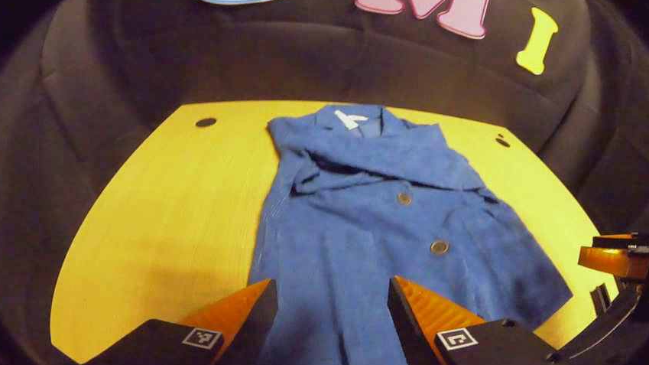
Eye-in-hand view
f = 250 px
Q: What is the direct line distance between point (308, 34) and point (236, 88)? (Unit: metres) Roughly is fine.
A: 0.23m
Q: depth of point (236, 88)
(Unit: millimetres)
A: 540mm
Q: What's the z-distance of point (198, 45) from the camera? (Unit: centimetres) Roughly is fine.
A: 43cm
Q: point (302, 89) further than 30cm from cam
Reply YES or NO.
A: YES
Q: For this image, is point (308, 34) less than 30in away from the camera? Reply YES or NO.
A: YES
